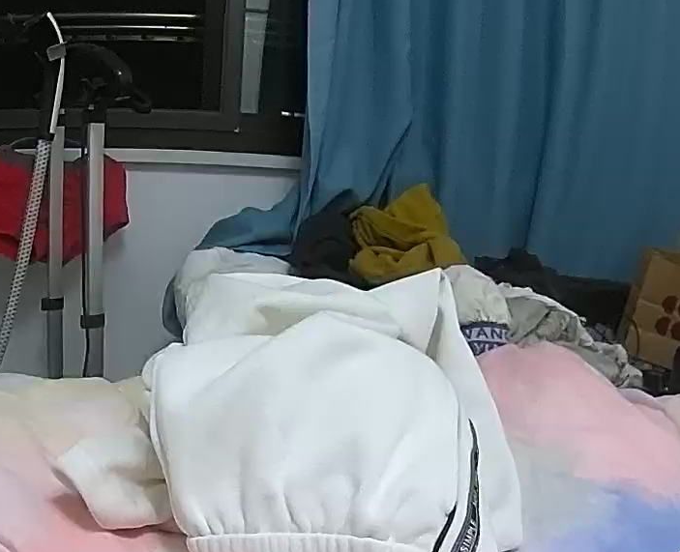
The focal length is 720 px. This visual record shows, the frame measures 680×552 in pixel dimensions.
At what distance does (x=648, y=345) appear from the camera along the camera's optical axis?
1.860 m

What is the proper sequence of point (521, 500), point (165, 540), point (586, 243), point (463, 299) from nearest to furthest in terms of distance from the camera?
1. point (165, 540)
2. point (521, 500)
3. point (463, 299)
4. point (586, 243)

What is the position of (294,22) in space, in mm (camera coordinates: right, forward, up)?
(-104, 1950, 718)

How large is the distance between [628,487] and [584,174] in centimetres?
148.2

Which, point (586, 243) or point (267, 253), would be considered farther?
point (586, 243)

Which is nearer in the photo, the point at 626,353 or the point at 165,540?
the point at 165,540

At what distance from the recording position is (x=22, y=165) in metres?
1.480

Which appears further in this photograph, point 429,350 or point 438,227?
point 438,227

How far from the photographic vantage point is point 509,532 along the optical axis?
1.866ft

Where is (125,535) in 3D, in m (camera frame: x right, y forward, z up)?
(-0.158, 0.496, -0.192)

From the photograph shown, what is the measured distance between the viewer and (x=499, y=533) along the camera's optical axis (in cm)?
56.4

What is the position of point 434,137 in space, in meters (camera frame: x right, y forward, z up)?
(0.258, 1.899, 0.371)

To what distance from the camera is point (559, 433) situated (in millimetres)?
741

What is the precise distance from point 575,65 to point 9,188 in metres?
1.519

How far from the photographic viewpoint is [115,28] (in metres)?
1.849

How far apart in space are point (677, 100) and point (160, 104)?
1.533 metres

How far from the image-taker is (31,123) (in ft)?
5.585

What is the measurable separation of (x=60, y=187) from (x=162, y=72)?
1.756 ft

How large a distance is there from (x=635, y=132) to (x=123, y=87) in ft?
4.798

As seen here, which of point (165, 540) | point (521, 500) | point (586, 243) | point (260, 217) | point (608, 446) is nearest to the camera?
point (165, 540)

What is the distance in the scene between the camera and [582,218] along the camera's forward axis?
6.645 ft

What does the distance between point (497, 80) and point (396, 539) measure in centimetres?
165.8

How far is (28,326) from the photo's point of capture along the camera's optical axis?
5.450 feet
